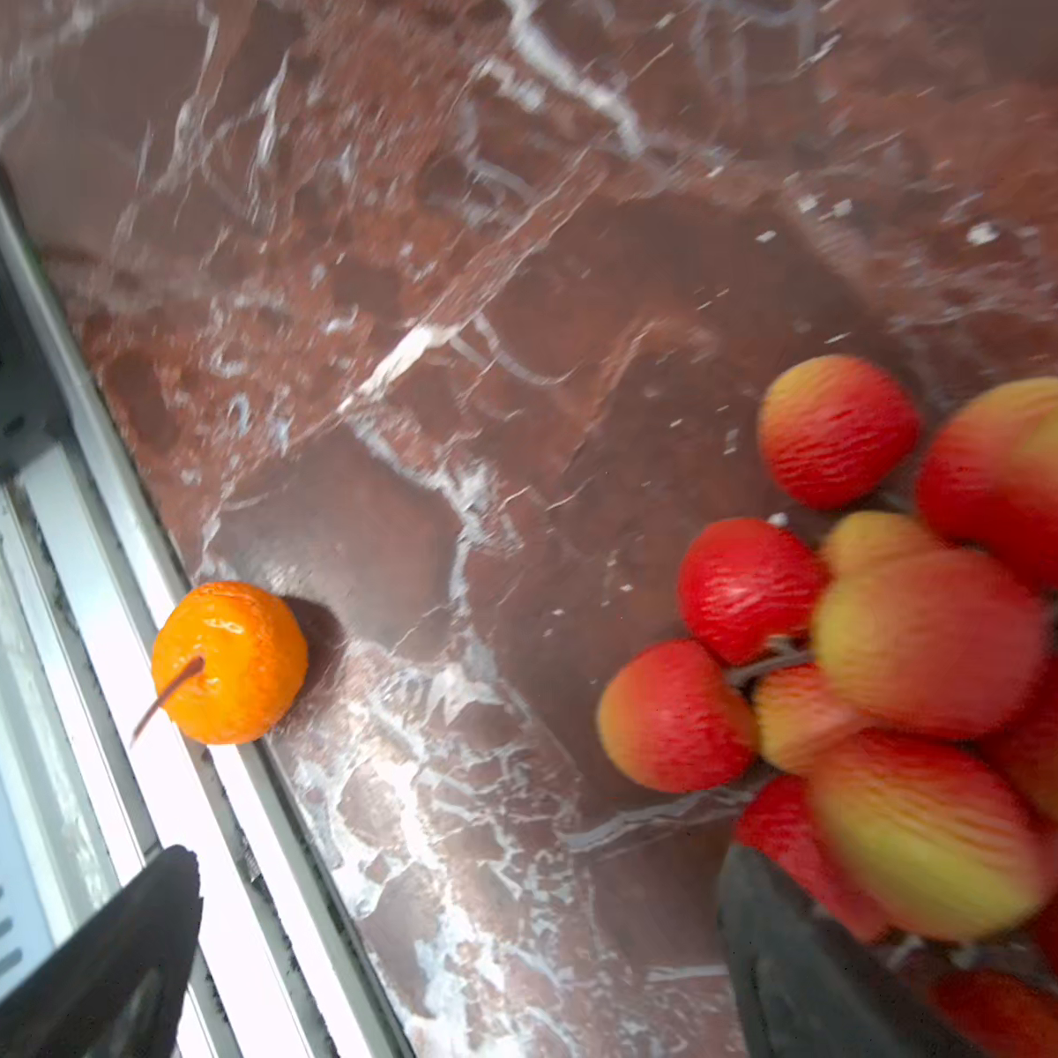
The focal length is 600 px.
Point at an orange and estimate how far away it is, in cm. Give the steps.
Location: (231, 626)
Edges: (162, 628), (293, 701)
Span in pixels = √((293 − 162)² + (701 − 628)²) = 150 px
True span ≈ 4.8 cm
Distance from the camera = focal length × true span ÷ span in pixels = 600 × 4.8 ÷ 150 = 19.2 cm
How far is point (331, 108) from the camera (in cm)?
26.2
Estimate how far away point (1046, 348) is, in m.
0.18
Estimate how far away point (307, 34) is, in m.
0.27
